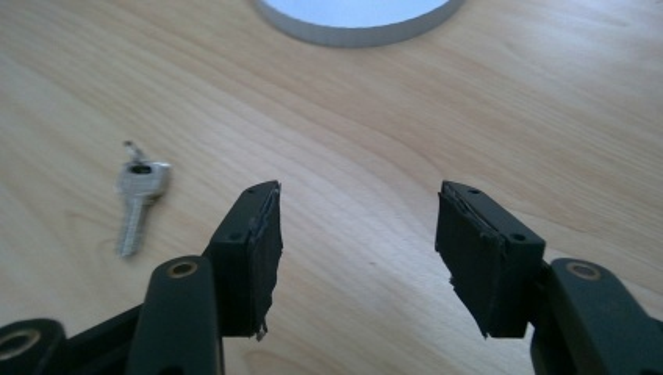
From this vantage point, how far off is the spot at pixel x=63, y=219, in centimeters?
18.7 cm

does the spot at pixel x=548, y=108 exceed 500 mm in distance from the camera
no

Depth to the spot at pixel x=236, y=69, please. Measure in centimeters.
22.0 cm

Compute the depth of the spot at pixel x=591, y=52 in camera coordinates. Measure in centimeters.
20.5 cm

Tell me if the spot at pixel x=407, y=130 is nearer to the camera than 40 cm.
yes

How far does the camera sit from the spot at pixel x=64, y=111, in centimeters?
21.7 cm

